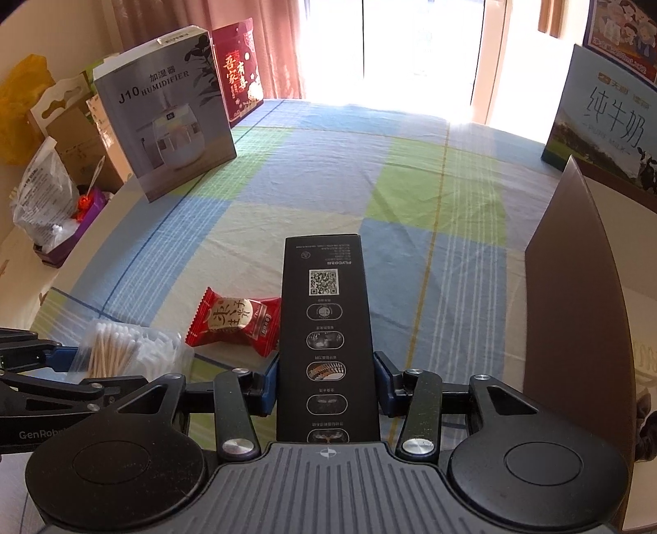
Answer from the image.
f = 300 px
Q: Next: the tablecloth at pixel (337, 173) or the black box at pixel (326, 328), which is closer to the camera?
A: The black box.
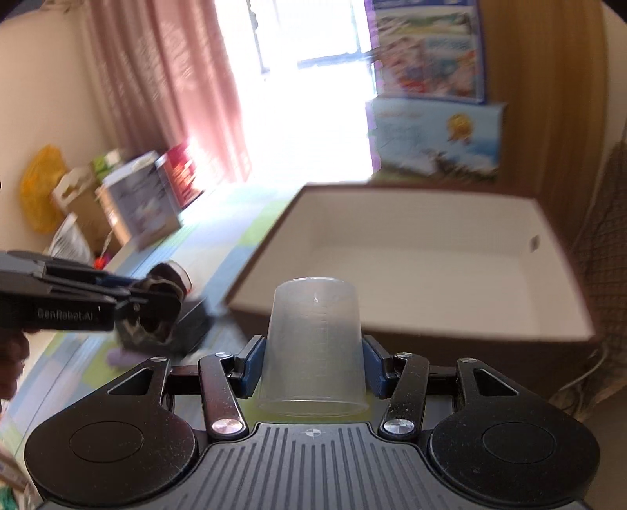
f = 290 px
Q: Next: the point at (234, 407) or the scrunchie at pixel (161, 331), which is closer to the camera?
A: The point at (234, 407).
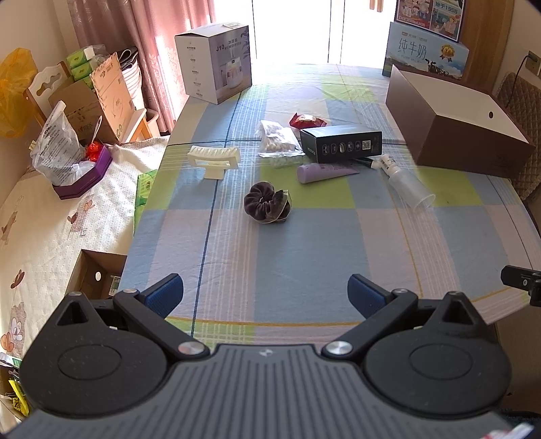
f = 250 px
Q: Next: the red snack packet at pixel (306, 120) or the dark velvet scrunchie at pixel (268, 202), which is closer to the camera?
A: The dark velvet scrunchie.
